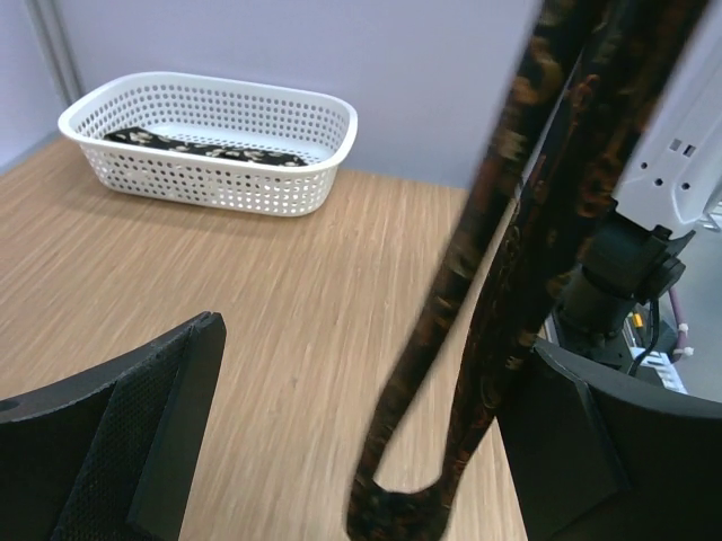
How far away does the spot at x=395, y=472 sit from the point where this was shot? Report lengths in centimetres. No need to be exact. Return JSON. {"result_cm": 35}
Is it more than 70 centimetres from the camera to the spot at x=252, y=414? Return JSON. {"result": false}
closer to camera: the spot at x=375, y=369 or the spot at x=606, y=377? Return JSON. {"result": "spot at x=606, y=377"}
